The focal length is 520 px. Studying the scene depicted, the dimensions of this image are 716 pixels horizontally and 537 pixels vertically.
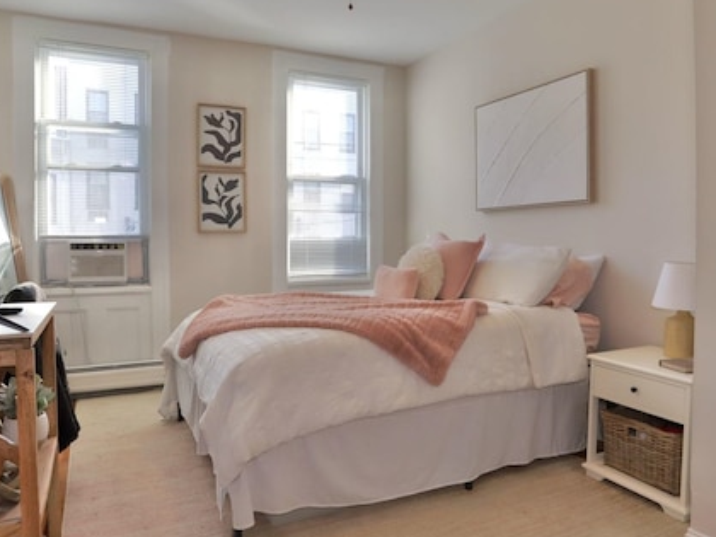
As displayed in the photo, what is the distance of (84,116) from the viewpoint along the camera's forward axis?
391cm

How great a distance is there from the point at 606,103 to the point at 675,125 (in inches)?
19.0

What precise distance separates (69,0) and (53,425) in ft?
10.2

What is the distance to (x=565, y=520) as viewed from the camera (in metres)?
2.18

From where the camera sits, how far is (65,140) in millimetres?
3861

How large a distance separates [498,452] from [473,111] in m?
2.71

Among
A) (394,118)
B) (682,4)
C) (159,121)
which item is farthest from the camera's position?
(394,118)

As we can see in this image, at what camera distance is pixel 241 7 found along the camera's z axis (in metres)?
3.62

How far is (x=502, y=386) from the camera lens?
98.7 inches

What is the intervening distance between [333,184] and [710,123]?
133 inches

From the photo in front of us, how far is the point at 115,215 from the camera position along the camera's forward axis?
4.03 m

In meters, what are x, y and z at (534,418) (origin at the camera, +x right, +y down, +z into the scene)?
(0.89, 0.76, 2.66)

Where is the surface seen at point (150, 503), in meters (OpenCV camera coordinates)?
(-0.93, 1.05, 2.29)

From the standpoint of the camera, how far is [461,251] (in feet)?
10.7

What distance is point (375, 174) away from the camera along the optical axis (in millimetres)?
4945

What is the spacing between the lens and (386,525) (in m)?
2.13

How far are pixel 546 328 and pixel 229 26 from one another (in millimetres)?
3219

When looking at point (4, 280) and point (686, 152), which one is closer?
point (686, 152)

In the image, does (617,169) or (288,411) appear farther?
(617,169)

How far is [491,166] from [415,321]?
199 cm

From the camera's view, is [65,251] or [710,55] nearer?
[710,55]

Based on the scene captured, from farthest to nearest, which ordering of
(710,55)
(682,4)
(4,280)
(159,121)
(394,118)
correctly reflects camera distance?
1. (394,118)
2. (159,121)
3. (4,280)
4. (682,4)
5. (710,55)

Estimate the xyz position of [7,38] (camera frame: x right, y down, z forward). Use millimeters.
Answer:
(-2532, -1662, 3603)
